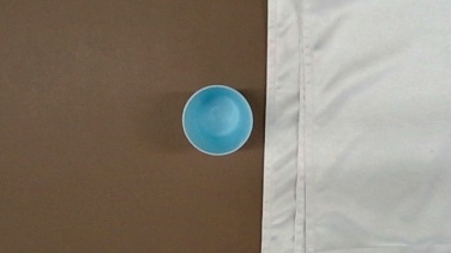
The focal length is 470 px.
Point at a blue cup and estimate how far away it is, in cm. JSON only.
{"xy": [217, 118], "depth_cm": 58.6}
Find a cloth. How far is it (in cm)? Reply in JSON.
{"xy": [436, 130], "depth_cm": 58.7}
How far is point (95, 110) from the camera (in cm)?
59.1
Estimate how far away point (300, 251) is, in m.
0.596
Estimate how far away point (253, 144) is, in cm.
59.1
